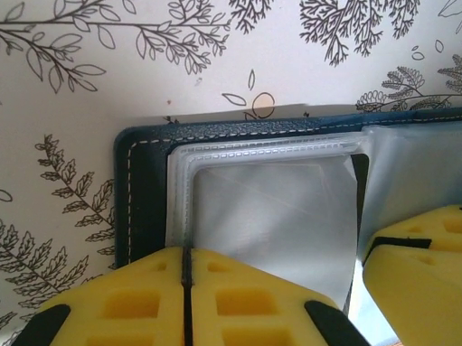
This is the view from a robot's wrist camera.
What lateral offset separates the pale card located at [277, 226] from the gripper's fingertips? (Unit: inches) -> right 1.0 in
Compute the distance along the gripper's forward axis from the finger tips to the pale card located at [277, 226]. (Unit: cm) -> roughly 1.2 cm
